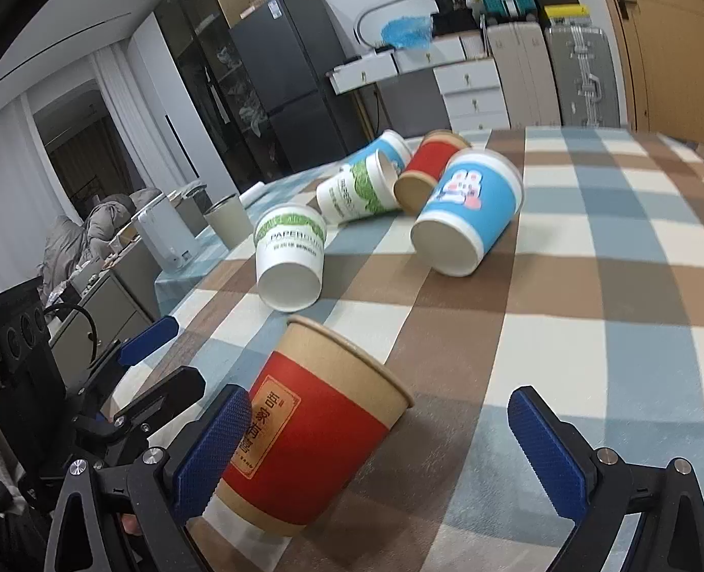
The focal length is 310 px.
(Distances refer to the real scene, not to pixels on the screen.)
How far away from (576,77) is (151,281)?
279.4cm

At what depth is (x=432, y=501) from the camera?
0.377 ft

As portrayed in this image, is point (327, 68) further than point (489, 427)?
Yes

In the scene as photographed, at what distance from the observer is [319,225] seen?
309mm

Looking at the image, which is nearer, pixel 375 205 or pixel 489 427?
pixel 489 427

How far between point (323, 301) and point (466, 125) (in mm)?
2472

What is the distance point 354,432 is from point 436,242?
14.8 centimetres

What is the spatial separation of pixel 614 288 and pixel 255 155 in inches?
162.04

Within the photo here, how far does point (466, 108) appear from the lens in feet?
6.74

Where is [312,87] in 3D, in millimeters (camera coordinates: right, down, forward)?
(-421, -1943, 2607)

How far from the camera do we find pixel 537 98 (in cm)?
170.4

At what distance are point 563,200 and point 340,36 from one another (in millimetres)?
3696

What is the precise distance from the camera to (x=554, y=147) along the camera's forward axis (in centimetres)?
36.9

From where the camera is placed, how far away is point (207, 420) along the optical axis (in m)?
0.09

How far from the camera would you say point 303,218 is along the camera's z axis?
0.29 meters

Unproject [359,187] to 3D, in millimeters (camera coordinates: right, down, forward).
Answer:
(7, -108, 334)

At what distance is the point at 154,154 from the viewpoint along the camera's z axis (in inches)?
116.87

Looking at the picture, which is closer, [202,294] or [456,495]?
[456,495]

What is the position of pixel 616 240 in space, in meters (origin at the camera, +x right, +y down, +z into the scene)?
(0.213, -0.041, 0.186)

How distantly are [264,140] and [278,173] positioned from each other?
0.46 metres

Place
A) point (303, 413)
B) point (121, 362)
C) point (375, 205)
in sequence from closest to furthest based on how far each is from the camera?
point (303, 413) → point (121, 362) → point (375, 205)

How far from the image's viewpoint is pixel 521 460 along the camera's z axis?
11.2 centimetres

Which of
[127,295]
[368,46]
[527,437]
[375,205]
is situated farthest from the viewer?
[368,46]
